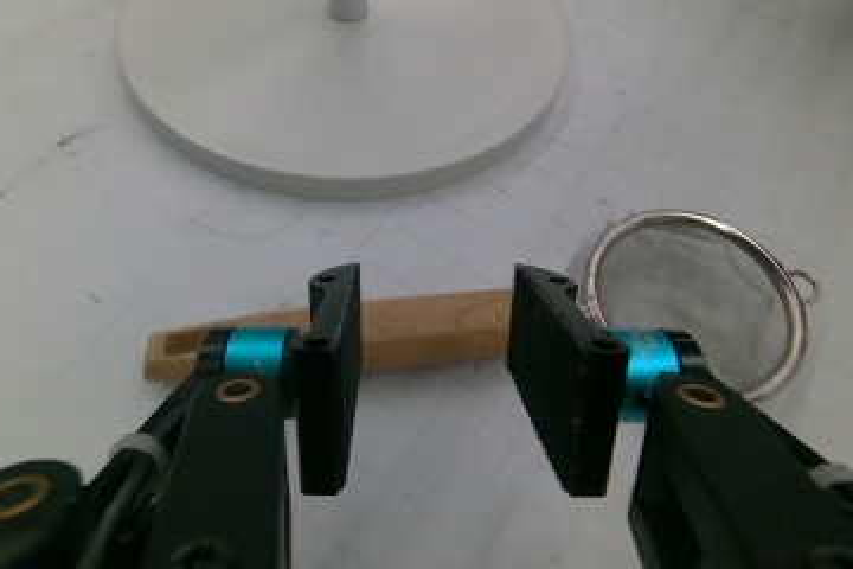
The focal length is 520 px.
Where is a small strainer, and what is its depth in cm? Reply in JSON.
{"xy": [683, 276], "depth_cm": 19.1}
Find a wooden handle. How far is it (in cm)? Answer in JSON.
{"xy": [441, 328], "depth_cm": 15.6}
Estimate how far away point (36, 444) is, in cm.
15.1
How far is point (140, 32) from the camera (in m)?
0.232
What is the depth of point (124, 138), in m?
0.213
